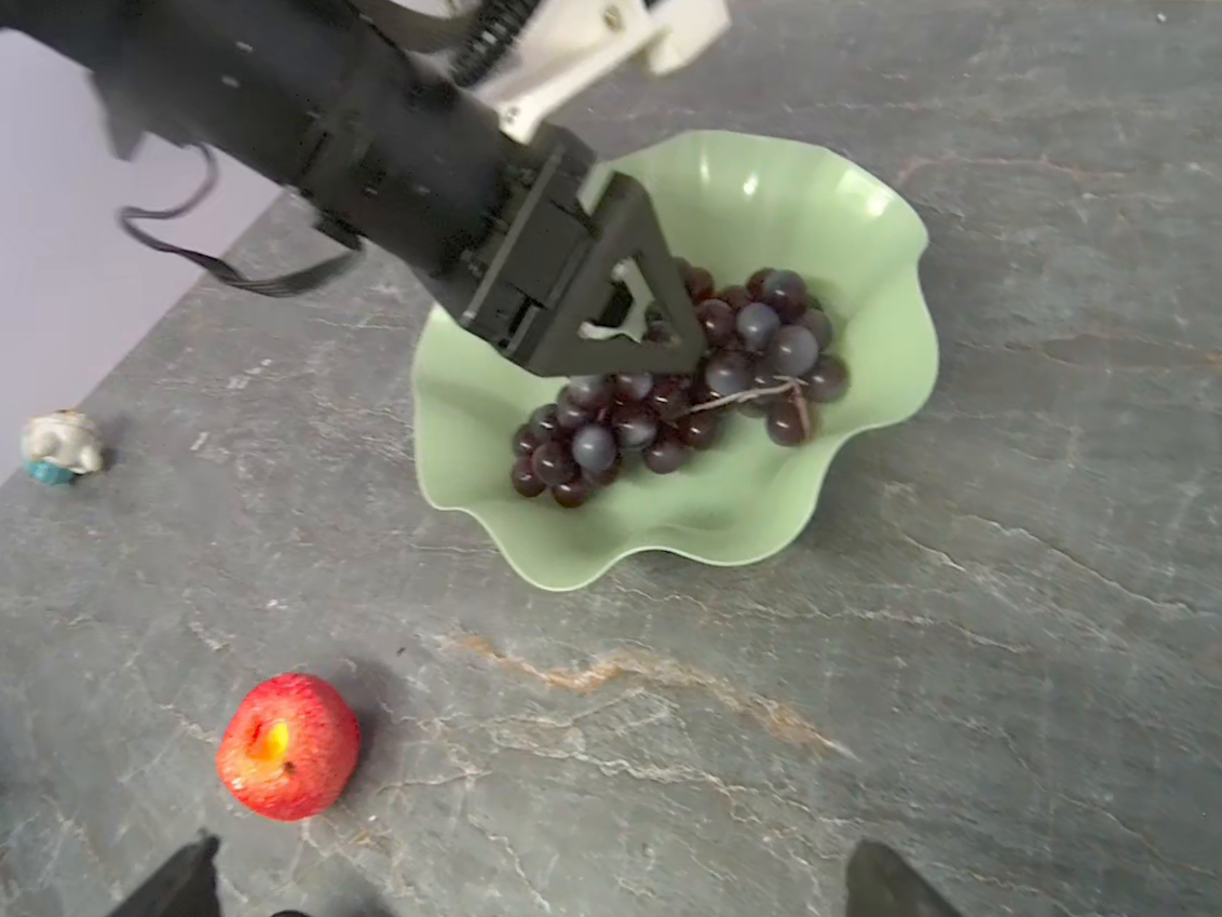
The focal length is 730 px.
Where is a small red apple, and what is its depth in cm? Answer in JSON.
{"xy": [293, 736], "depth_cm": 29.7}
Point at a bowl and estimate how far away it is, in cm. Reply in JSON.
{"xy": [760, 201], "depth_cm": 34.5}
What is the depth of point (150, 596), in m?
0.44
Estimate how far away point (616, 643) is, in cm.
31.0
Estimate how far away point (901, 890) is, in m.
0.08
